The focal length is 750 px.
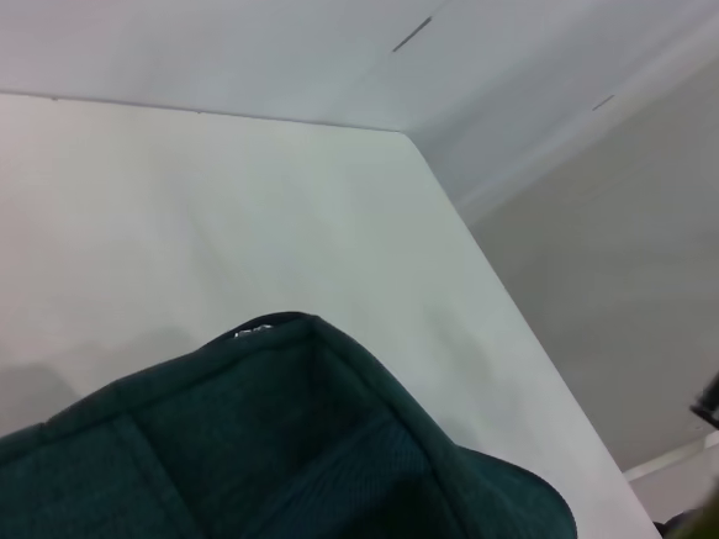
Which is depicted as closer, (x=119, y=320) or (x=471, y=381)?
(x=119, y=320)

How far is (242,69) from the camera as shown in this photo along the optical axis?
1.840 ft

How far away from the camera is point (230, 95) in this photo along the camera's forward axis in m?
0.590

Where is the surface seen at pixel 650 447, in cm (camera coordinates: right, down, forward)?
(57.9, 35.5, 152.5)

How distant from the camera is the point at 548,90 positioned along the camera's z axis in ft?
3.351

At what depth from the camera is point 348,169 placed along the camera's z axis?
742 mm

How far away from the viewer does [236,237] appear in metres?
0.545

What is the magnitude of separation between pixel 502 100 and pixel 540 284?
65.9cm

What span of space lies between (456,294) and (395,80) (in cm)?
22.5

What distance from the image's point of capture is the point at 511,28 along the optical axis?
760 mm

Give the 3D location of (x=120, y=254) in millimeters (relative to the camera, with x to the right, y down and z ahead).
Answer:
(-143, -9, 448)

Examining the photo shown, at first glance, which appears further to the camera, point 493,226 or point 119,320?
point 493,226

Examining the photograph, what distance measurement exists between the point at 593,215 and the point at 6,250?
4.142 feet

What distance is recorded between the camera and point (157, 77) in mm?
510

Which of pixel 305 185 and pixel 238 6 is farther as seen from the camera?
pixel 305 185

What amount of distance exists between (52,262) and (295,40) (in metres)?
0.255

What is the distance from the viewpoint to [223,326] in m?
0.484

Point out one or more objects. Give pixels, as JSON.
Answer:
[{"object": "teal fabric", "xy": [262, 470]}]
